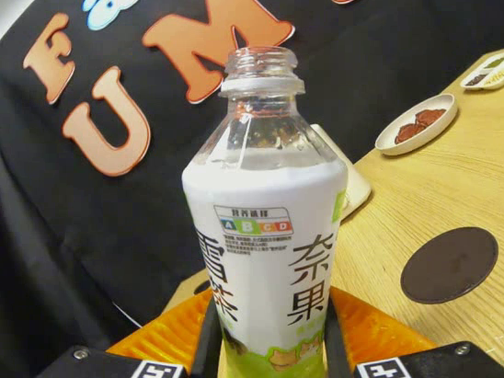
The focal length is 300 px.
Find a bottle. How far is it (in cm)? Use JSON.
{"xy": [265, 234], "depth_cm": 8.5}
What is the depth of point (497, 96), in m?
0.427
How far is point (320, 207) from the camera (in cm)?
8.7
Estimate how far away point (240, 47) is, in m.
0.688
